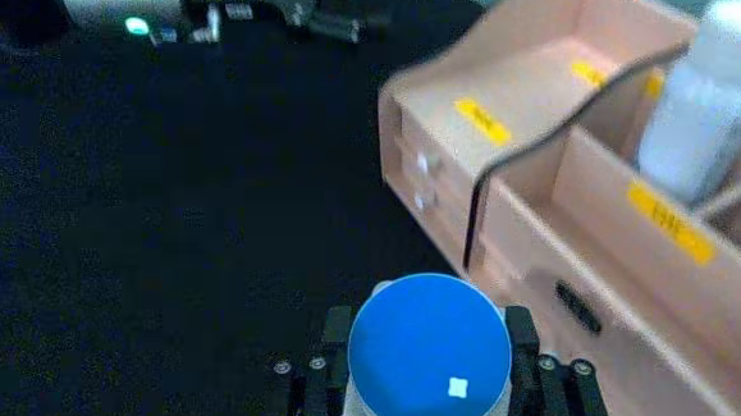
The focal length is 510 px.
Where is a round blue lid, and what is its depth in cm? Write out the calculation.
Position in the image: (429, 342)
Opposite edges: (348, 350), (509, 350)
Apparent size = 509 - 348 = 161 px
True size ≈ 4.7 cm
Distance from the camera = focal length · true size / apparent size = 510 · 4.7 / 161 = 14.9 cm
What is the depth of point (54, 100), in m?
0.483
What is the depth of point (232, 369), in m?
0.293
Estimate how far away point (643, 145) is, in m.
0.270
